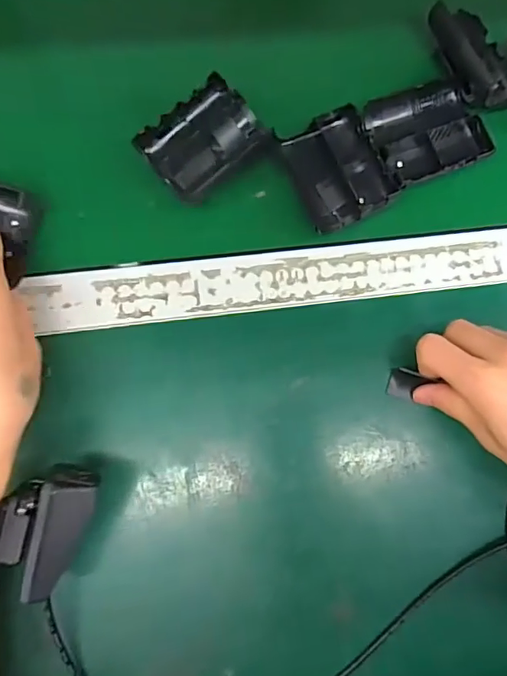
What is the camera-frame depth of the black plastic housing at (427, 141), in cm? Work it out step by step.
Edge pixels: (374, 150), (476, 114)
Physical size across the view ≈ 8.1 cm
Apparent size = sqrt((476 - 374)^2 + (150 - 114)^2) = 108 px
Focal length ≈ 520 px
Depth = focal length * physical size / apparent size = 520 * 8.1 / 108 = 39.0 cm
